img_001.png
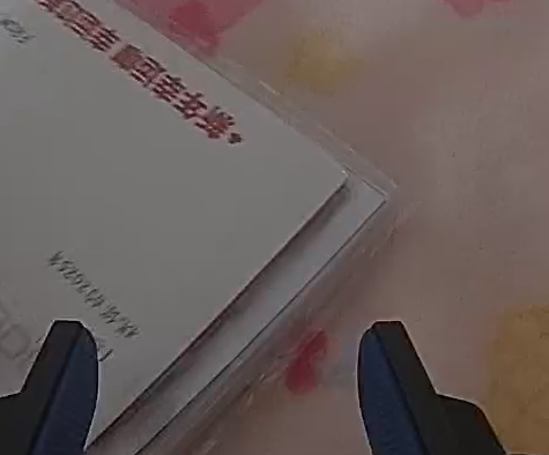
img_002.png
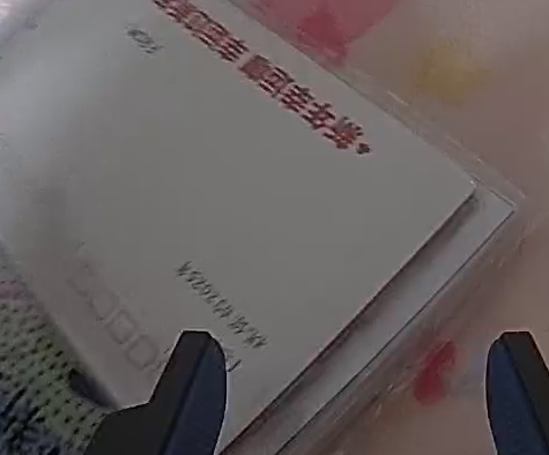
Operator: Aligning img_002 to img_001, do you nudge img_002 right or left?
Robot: left
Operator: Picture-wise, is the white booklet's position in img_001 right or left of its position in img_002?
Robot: left
